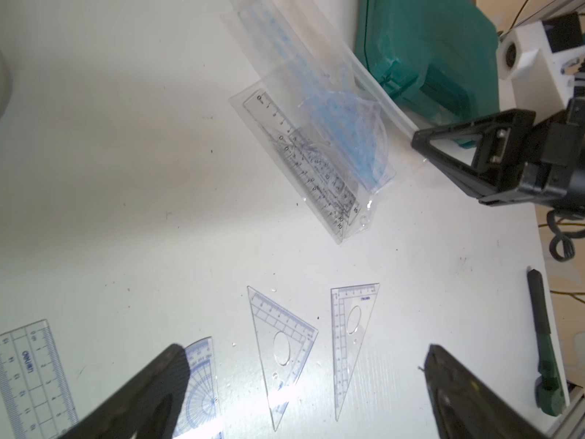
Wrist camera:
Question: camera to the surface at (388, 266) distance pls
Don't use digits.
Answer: Eleven inches

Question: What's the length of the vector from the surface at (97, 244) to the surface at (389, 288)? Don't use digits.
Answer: Eleven inches

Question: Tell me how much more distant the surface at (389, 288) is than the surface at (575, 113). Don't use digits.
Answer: Five inches

